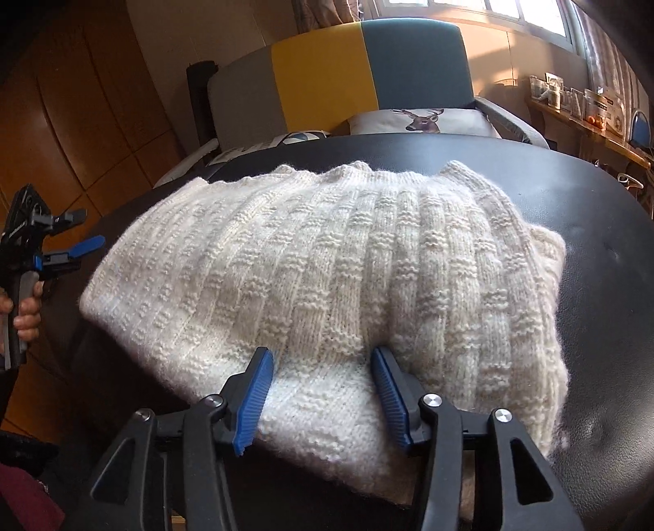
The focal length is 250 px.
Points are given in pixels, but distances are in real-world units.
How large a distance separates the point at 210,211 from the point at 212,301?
0.349ft

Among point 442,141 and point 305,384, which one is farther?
point 442,141

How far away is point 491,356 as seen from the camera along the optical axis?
82 mm

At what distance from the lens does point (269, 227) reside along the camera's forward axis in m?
0.16

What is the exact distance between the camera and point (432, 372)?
0.300 ft

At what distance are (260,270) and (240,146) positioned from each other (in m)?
1.07

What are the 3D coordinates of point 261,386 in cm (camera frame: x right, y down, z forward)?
(-2.5, 4.1, 9.6)

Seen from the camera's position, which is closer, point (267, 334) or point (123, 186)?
point (267, 334)

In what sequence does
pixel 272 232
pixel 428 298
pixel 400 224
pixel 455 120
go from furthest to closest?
pixel 455 120 → pixel 272 232 → pixel 400 224 → pixel 428 298

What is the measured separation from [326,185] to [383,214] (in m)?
0.08

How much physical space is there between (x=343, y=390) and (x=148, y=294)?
0.537 feet

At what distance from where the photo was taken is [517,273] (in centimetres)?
9.2

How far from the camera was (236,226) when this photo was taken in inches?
6.72

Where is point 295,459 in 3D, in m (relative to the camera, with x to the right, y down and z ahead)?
(-0.010, 0.070, 0.084)

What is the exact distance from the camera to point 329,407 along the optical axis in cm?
9.2

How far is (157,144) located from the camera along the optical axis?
112.7cm

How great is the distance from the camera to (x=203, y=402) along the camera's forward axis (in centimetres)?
7.3

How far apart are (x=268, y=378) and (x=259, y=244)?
0.08 m

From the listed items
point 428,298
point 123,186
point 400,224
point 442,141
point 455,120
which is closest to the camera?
point 428,298

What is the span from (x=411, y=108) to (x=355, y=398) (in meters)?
0.96

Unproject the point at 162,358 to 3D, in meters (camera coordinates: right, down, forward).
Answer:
(-0.096, 0.044, 0.126)

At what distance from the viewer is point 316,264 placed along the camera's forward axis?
129 mm
